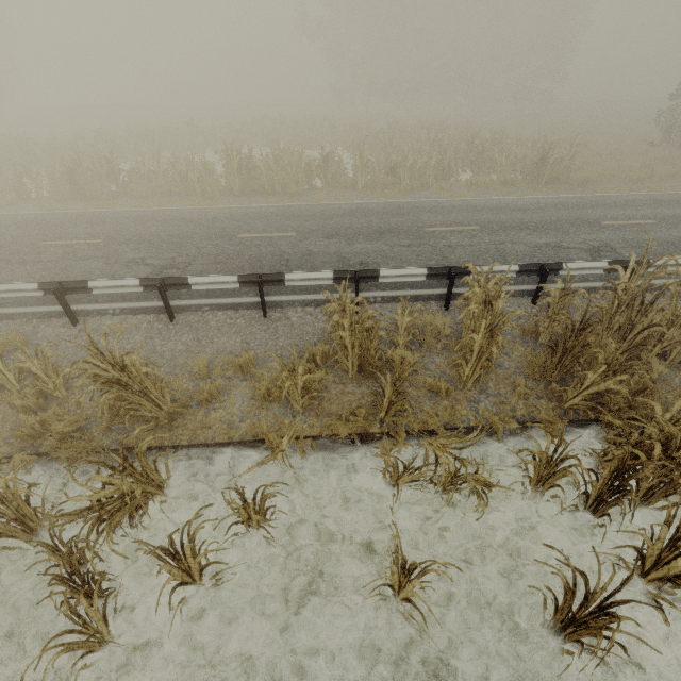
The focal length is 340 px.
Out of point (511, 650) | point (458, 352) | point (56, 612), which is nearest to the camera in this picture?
point (511, 650)

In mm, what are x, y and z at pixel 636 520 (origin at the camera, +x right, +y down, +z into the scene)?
(4056, 2468, 4660)

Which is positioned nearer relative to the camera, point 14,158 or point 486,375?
point 486,375

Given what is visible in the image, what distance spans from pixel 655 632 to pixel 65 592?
19.9 feet

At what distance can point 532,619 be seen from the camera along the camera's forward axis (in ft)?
12.9

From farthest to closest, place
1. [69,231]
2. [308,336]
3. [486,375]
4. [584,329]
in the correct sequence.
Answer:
[69,231]
[308,336]
[486,375]
[584,329]

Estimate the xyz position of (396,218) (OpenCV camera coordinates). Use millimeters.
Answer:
(1915, -4176, 11672)

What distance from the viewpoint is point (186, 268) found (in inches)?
350

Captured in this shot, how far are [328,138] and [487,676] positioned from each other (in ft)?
99.0

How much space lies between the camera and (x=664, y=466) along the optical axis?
406 centimetres

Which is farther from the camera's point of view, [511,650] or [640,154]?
[640,154]

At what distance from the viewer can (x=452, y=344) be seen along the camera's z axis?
260 inches

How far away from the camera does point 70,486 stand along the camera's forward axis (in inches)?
197

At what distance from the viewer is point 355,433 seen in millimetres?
5301

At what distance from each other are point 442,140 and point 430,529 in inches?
845

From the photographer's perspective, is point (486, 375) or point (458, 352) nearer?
point (486, 375)

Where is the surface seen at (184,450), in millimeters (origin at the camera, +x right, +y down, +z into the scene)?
(-2361, 1668, 5156)

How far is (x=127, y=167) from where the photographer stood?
73.8 ft

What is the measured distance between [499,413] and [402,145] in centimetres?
2121

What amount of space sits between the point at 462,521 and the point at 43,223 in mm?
15304

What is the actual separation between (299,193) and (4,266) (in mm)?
10103

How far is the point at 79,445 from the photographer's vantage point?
490 cm
